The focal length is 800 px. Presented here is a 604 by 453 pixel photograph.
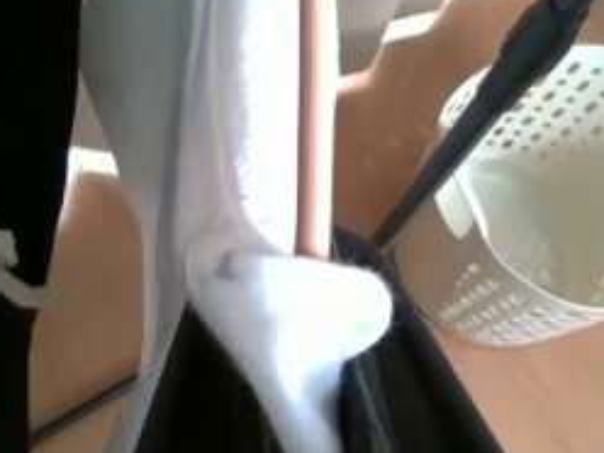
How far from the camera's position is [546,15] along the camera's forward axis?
0.467 meters

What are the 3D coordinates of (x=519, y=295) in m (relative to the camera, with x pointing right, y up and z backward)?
(0.288, -0.094, -1.085)

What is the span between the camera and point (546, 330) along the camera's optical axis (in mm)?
1173

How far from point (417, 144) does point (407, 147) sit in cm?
1.8

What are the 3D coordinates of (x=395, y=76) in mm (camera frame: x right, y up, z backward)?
(167, 272, -1503)

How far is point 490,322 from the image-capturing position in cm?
121.0

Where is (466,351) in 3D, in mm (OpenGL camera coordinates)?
(266, -206, -1315)

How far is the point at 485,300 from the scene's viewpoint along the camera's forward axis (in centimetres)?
115.1

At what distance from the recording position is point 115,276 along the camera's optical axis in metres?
1.269

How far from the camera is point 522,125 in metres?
1.326

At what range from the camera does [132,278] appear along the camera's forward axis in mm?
1265

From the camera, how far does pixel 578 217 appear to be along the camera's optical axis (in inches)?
54.32

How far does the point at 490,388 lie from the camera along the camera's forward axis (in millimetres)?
1291
